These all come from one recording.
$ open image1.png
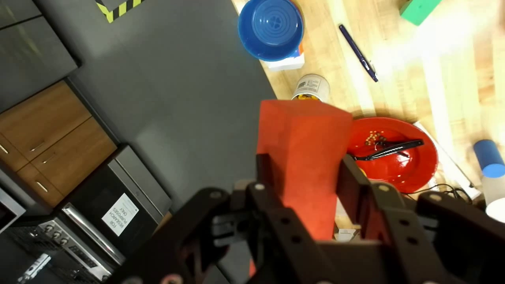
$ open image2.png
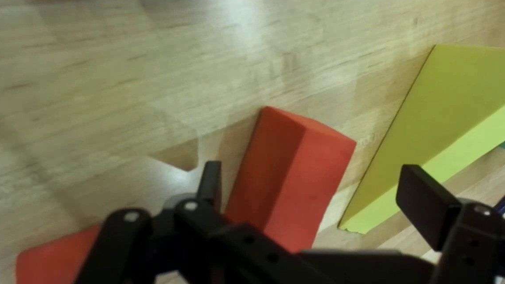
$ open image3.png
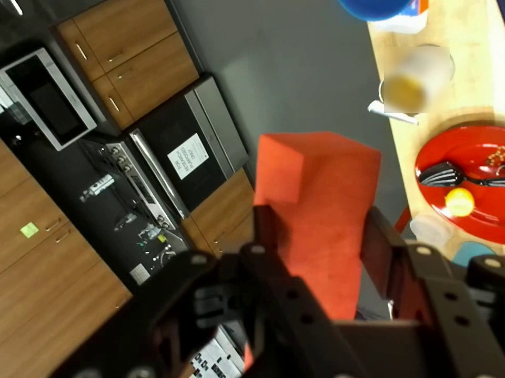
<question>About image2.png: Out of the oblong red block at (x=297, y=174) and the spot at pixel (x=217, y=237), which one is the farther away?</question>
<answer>the oblong red block at (x=297, y=174)</answer>
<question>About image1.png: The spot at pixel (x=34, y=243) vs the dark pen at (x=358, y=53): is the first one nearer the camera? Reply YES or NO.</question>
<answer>NO</answer>
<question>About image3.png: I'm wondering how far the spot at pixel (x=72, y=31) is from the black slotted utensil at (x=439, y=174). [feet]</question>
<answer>7.0 feet</answer>
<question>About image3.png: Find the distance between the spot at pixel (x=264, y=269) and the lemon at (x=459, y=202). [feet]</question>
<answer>2.3 feet</answer>
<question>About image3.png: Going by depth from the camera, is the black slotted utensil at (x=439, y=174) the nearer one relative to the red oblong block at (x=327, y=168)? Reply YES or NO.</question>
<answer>NO</answer>
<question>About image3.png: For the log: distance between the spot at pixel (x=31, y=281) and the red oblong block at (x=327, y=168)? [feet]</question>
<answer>9.6 feet</answer>
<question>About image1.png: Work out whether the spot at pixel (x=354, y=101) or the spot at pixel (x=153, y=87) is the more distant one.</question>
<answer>the spot at pixel (x=153, y=87)</answer>
